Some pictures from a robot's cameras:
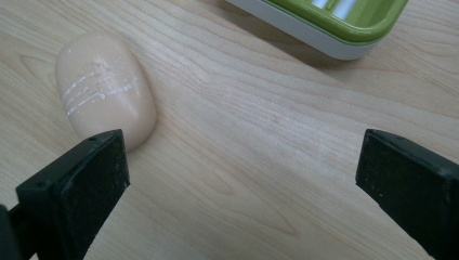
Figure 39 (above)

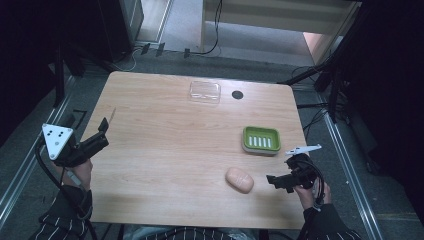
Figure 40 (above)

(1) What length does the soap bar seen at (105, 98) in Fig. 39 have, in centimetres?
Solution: 8.7 cm.
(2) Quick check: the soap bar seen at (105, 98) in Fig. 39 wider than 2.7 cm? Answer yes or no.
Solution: Yes.
